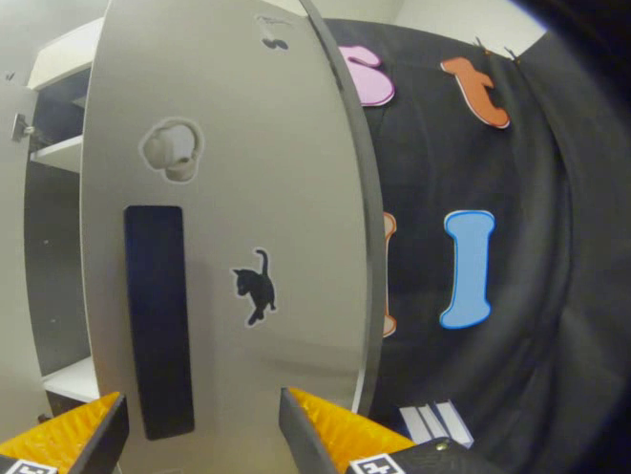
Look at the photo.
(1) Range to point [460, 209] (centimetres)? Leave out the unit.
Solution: 71.1
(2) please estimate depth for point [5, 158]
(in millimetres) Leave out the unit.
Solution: 265
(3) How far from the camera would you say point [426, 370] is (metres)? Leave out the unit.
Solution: 0.716
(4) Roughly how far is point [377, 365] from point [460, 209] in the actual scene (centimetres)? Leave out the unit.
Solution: 54.6
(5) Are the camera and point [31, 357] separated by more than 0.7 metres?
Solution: No.
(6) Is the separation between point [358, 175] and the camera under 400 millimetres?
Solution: Yes.
